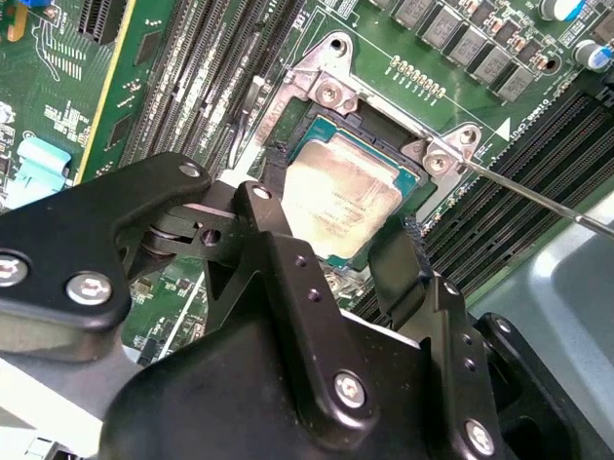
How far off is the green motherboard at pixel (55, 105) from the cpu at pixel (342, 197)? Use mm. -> 109
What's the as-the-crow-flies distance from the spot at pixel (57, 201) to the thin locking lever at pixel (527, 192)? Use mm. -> 117
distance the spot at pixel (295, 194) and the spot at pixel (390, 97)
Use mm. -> 47
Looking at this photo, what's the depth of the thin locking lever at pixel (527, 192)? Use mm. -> 110
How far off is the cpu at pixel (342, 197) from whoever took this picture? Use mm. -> 145
